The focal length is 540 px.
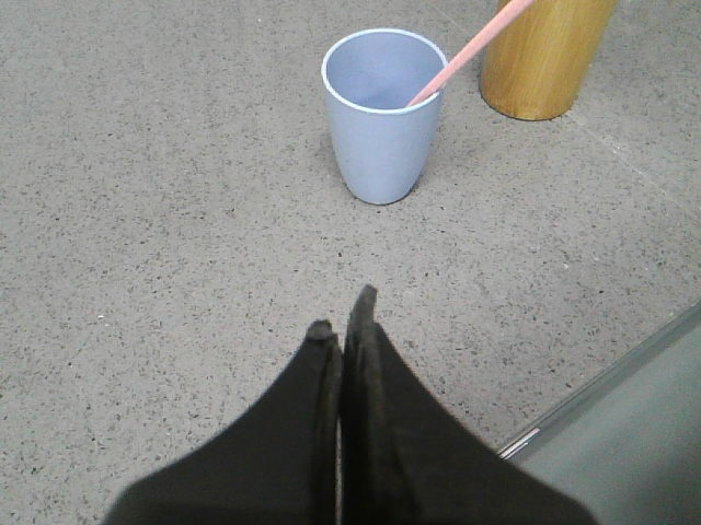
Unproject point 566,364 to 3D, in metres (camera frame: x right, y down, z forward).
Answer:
(0.132, 0.078, 0.333)

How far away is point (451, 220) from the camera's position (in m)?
0.396

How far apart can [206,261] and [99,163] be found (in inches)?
5.41

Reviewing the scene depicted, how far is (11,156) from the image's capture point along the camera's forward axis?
439 millimetres

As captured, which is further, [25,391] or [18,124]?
[18,124]

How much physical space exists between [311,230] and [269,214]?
0.035 metres

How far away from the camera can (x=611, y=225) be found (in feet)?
1.280

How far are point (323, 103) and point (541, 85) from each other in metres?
0.179

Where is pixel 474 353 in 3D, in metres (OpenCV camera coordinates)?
(0.077, 0.073, 0.338)

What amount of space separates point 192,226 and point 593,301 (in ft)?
0.932

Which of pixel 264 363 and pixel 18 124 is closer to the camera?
pixel 264 363

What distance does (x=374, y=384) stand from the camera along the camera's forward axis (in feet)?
0.293

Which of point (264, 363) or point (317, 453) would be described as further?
point (264, 363)

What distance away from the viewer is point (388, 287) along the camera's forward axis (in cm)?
36.5

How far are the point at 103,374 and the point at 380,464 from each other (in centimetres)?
30.9

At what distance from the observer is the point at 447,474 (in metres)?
0.065

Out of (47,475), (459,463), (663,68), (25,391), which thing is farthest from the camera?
(663,68)

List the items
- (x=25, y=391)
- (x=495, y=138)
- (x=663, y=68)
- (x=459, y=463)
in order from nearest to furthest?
1. (x=459, y=463)
2. (x=25, y=391)
3. (x=495, y=138)
4. (x=663, y=68)

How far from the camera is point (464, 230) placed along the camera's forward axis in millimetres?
390

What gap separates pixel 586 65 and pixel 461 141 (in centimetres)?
10.9

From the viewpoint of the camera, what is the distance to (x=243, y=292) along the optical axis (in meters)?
0.365

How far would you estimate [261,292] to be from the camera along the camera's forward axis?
0.365 metres

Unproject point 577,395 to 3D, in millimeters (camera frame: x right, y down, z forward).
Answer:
(135, 94, 322)
